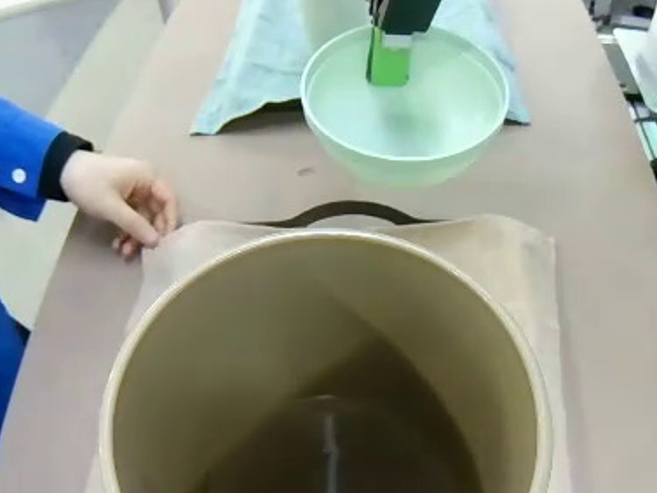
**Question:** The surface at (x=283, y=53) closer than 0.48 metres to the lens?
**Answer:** nope

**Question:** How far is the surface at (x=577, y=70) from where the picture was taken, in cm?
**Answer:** 71.0 centimetres

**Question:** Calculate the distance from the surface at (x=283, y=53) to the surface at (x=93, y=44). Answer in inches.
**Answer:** 88.1 inches

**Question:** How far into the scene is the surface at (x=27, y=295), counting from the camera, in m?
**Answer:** 1.768 metres

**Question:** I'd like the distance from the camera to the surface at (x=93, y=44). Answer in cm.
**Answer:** 263.3 centimetres

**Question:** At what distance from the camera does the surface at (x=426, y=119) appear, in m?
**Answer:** 0.372 metres

